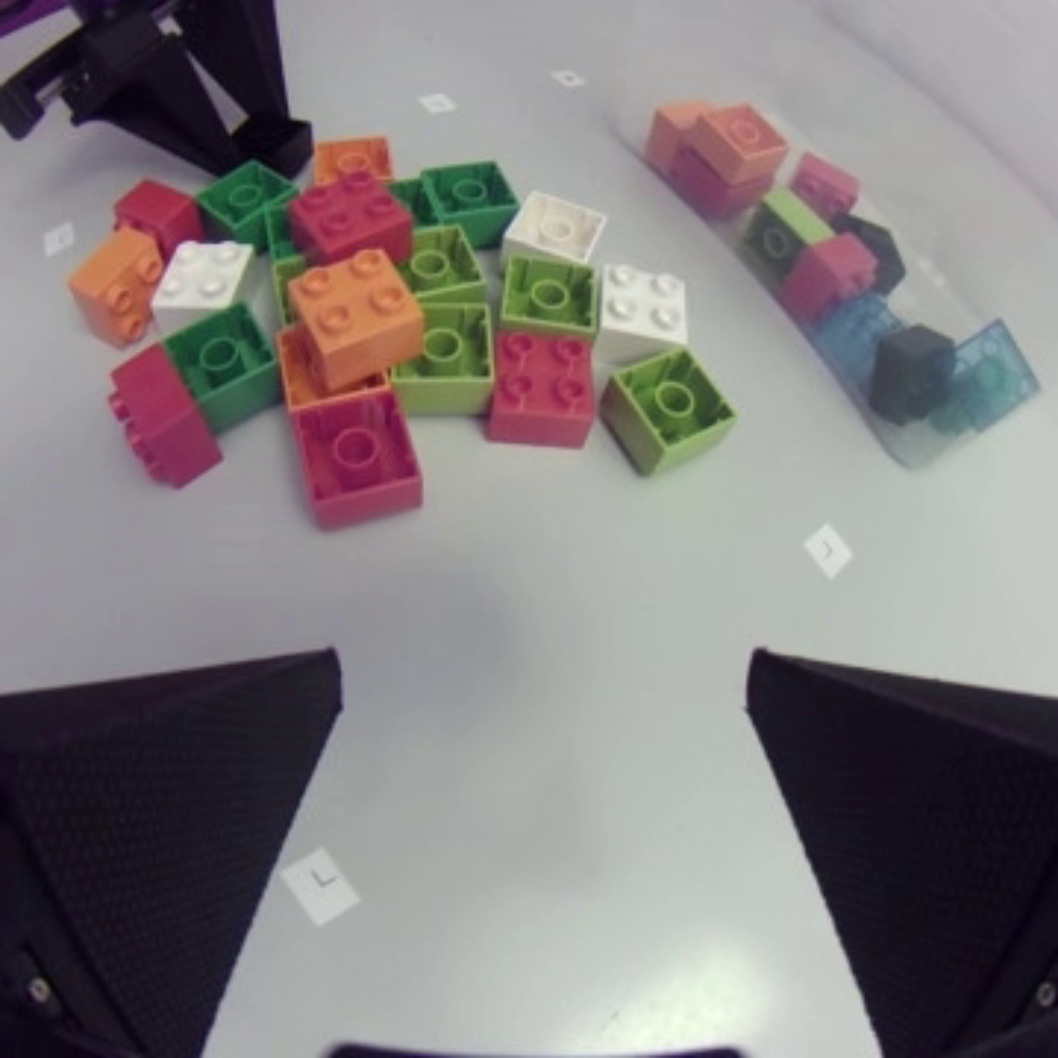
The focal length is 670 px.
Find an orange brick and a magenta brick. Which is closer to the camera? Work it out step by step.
Orange brick: at (354, 304), depth ≈ 17.8 cm
Magenta brick: at (536, 412), depth ≈ 20.2 cm
Compare the depths: 17.8 < 20.2
Answer: orange brick
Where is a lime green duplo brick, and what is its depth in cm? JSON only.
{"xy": [668, 412], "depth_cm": 20.8}
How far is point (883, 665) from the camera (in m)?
0.206
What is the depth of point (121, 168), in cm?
24.8
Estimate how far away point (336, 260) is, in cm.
19.1
